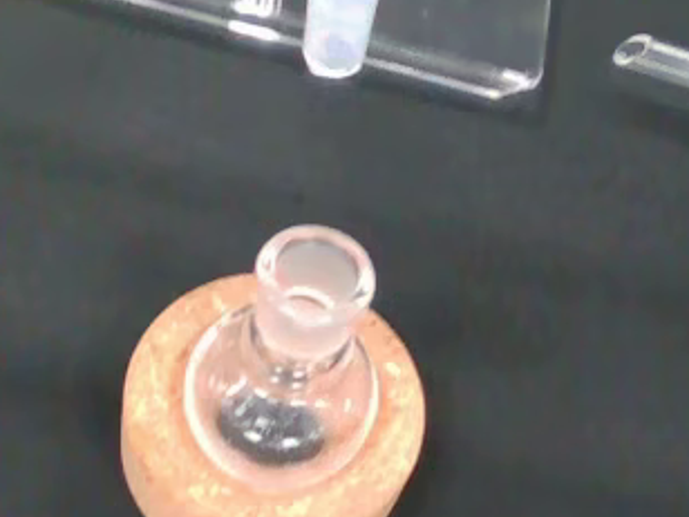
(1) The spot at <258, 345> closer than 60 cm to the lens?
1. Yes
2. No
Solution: 1. Yes
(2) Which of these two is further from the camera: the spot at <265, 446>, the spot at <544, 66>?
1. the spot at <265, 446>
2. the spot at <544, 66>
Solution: 2. the spot at <544, 66>
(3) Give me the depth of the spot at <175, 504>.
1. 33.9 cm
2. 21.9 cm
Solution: 1. 33.9 cm
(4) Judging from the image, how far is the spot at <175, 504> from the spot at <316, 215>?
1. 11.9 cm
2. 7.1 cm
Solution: 1. 11.9 cm
